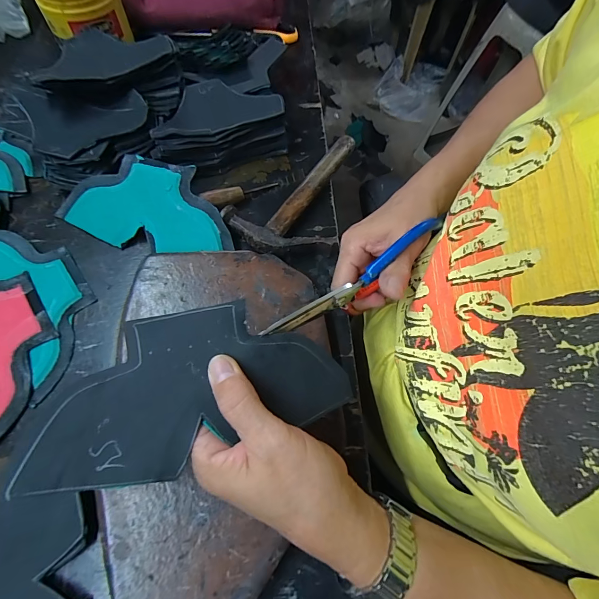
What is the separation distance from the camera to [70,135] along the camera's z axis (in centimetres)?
34.4

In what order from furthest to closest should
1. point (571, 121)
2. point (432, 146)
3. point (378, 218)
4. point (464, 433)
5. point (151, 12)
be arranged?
point (432, 146)
point (151, 12)
point (378, 218)
point (464, 433)
point (571, 121)

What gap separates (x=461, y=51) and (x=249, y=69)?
1.602 meters

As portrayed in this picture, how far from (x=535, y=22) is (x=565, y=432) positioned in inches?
46.38

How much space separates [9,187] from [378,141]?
1392 millimetres

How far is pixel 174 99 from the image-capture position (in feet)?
1.250

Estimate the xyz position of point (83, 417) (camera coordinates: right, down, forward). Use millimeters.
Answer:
(-116, 64, 178)

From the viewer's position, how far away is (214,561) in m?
0.209

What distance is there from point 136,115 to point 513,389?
1.385 ft

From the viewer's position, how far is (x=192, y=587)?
0.664ft

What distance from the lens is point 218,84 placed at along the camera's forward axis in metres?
0.394

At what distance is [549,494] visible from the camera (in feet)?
0.505

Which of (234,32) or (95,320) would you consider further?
(234,32)

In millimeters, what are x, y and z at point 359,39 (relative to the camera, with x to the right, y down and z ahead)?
(308, -1338, 1695)

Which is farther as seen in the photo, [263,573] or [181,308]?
[181,308]

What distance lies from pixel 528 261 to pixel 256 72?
15.35 inches

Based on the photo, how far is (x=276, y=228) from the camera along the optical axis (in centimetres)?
32.7

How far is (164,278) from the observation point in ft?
0.990

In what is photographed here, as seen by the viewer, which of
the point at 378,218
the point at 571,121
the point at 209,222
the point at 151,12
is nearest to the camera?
the point at 571,121

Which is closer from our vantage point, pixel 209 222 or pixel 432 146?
pixel 209 222

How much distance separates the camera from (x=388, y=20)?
4.971 ft

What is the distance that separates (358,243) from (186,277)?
0.158 meters

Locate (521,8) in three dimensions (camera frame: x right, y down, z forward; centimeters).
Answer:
(60.1, -78.7, 89.0)
